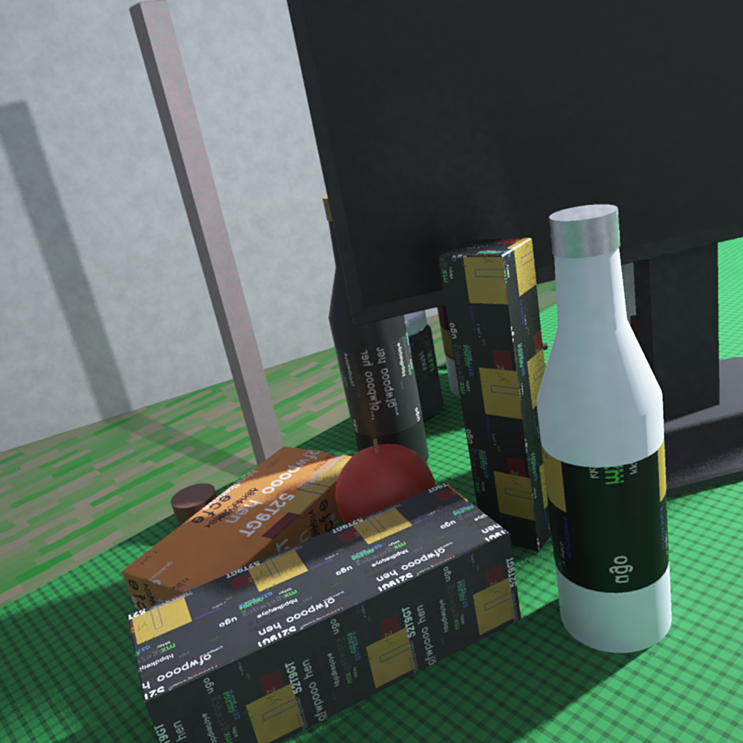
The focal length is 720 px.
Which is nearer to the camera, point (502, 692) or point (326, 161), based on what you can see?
point (502, 692)

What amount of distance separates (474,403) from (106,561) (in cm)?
32.0

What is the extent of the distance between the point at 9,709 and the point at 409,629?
250 millimetres

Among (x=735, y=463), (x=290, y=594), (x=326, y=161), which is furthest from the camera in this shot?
(x=735, y=463)

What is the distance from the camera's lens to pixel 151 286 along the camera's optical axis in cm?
309.8

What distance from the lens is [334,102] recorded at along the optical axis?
1.492ft

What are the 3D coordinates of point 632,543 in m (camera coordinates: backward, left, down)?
(-0.358, -0.130, 0.086)

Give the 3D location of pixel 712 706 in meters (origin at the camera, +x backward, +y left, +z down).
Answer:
(-0.344, -0.163, 0.160)

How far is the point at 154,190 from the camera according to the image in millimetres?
2995

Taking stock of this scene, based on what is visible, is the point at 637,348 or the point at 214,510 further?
the point at 214,510

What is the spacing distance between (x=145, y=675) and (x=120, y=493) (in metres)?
2.291

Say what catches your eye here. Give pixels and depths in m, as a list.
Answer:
- box [500, 380]: 0.435 m

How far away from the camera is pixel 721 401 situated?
59.2cm

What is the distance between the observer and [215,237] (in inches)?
79.36

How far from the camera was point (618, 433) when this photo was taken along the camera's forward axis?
13.19 inches

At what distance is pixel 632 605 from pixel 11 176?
117.73 inches

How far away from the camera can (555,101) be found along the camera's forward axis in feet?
1.560

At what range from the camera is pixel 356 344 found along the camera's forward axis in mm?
556
